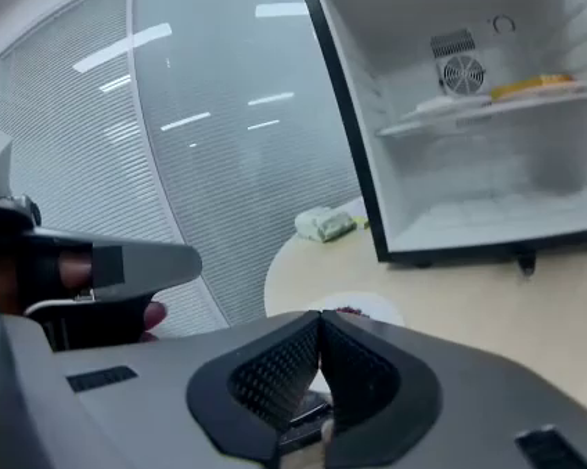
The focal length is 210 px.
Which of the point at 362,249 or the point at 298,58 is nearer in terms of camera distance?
the point at 362,249

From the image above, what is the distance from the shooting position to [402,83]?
1.093 feet

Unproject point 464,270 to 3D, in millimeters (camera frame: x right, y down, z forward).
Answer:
(255, 61, 255)

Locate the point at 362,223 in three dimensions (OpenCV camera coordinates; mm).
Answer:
(185, -29, 547)

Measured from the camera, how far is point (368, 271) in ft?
1.18

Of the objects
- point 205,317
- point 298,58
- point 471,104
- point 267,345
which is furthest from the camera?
point 205,317

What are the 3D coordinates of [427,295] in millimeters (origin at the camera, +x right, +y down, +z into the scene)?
(183, 90, 255)

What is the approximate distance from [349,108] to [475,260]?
0.30 m

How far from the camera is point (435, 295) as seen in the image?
0.812 ft

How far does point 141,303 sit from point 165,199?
953 mm

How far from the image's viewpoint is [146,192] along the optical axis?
88.1cm

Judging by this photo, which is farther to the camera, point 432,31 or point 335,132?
point 335,132

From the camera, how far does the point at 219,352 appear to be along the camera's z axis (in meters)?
0.07

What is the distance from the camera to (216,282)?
105.5 centimetres

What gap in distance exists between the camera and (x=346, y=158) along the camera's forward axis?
102.9 cm

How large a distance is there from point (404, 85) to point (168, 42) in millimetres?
1148

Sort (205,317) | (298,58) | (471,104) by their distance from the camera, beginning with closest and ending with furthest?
(471,104) < (298,58) < (205,317)

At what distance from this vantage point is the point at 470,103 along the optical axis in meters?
0.18

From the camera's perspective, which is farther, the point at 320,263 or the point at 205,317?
the point at 205,317

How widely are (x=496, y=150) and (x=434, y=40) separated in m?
0.26

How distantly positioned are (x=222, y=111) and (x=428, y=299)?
1055 millimetres

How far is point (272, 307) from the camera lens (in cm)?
35.9

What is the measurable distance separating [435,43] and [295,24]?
0.96 meters
